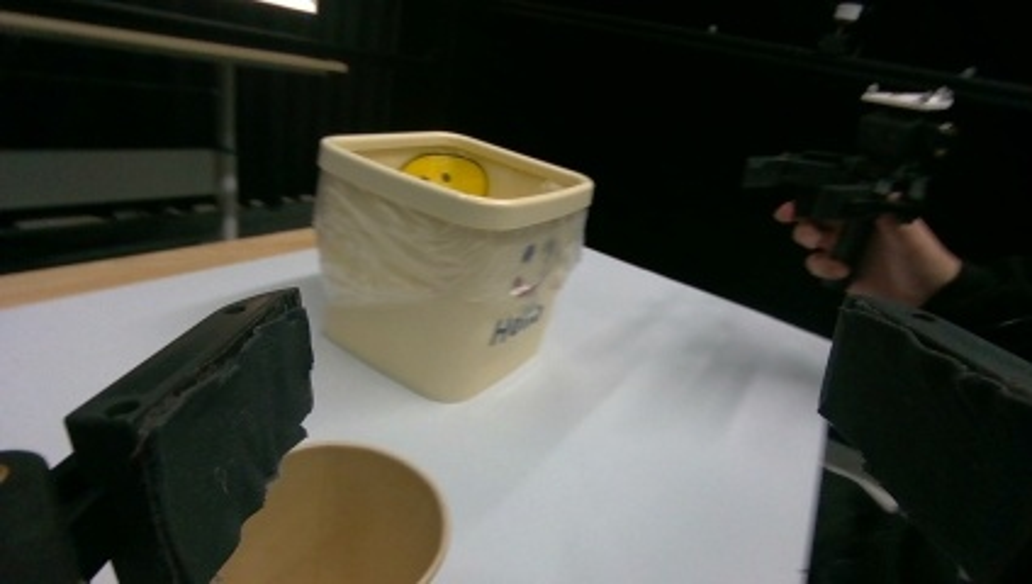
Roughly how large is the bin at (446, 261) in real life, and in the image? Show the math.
Real size ≈ 18.2 cm
Opposite edges: (316, 222), (551, 301)
Apparent size = √((551 − 316)² + (301 − 222)²) = 248 px
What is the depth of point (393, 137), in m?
0.419
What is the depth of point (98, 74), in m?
1.235
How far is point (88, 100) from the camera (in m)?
1.244
